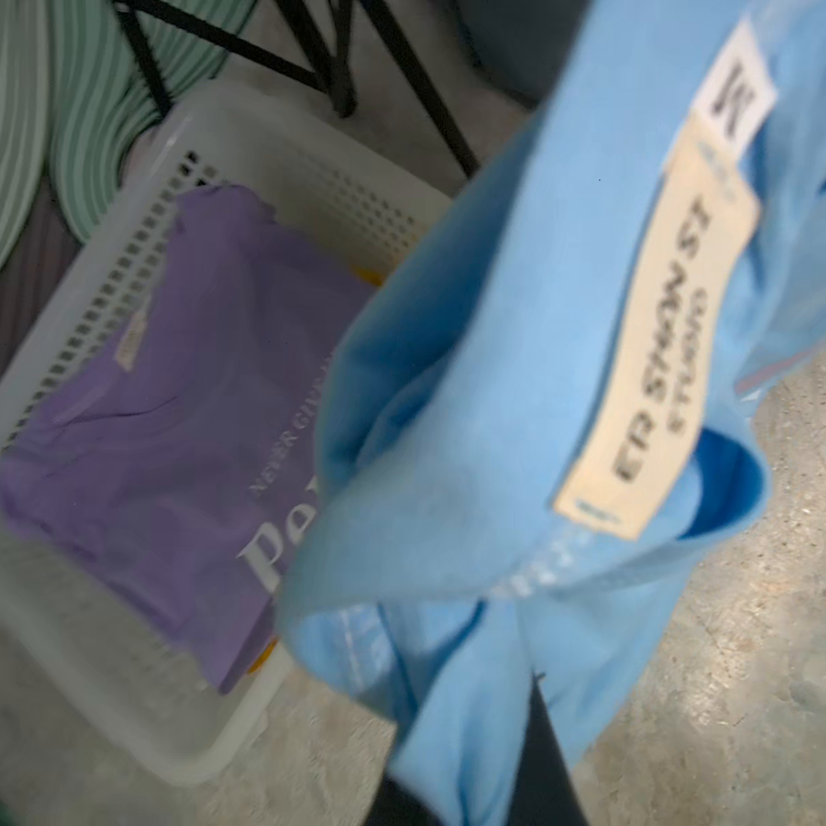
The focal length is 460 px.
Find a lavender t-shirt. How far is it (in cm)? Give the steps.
Position in the image: (157, 471)
Endpoints: (109, 586), (334, 260)
Size in pixels = sqrt((334 - 109)^2 + (586 - 260)^2) = 396 px
Physical size: about 26.2 cm
Depth = focal length * physical size / size in pixels = 460 * 26.2 / 396 = 30.4 cm
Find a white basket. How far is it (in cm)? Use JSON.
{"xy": [235, 135], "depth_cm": 33.6}
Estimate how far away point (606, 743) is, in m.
0.32
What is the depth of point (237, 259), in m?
0.34
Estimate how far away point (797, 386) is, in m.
0.33
